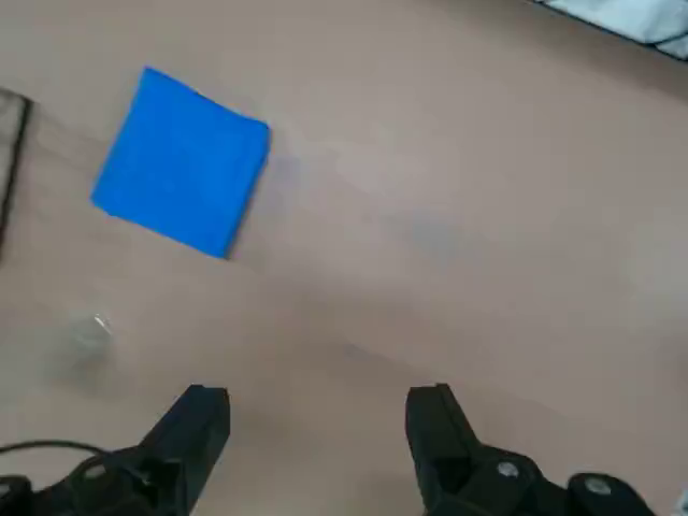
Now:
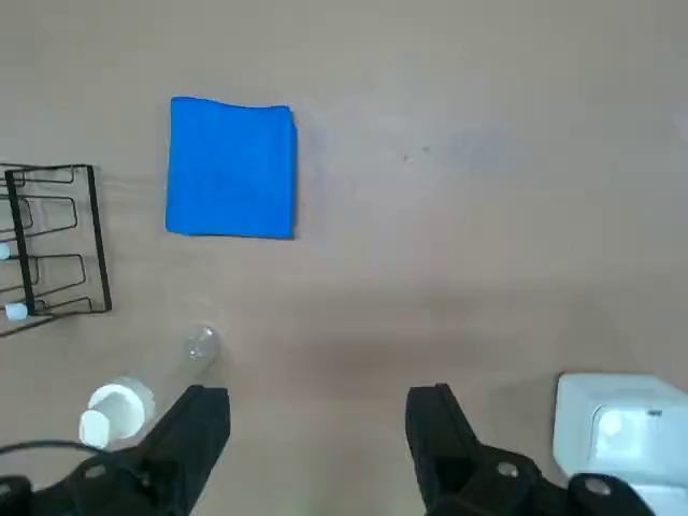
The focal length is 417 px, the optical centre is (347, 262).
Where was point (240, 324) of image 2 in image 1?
[137, 325]
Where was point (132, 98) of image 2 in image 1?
[104, 48]
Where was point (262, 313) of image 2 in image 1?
[165, 323]
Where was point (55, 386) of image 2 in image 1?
out of view
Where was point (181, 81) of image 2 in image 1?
[164, 52]
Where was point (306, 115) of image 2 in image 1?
[283, 140]
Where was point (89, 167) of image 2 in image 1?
[27, 100]
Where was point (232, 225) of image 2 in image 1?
[163, 224]
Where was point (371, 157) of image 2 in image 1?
[333, 206]
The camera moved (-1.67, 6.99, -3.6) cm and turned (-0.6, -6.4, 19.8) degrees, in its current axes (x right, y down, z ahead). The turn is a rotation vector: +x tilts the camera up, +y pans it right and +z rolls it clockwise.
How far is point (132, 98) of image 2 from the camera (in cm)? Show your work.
Same point in image 1: (104, 48)
Lens distortion: small
Corrected for the turn = (104, 48) rotated by (0.6, 6.4, -19.8) degrees = (107, 138)
Parallax in y = 138 - 98 = 40 px
Pixels from centre = 138 - 262 = -124 px
Depth = (focal length × move down - pixels from centre × move ahead) / parallax = (417 × 6.99 - (-124) × (-3.6)) / 40 = (2914.83 - 446.4) / 40 = 2468.43 / 40 = 61.7 cm
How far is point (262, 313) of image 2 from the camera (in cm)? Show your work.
Same point in image 1: (165, 323)
Lens distortion: small
Corrected for the turn = (165, 323) rotated by (0.6, 6.4, -19.8) degrees = (246, 364)
Parallax in y = 364 - 313 = 51 px
Pixels from centre = 364 - 262 = 102 px
Depth = (focal length × move down - pixels from centre × move ahead) / parallax = (417 × 6.99 - 102 × (-3.6)) / 51 = (2914.83 - (-367.2)) / 51 = 3282.03 / 51 = 64.4 cm
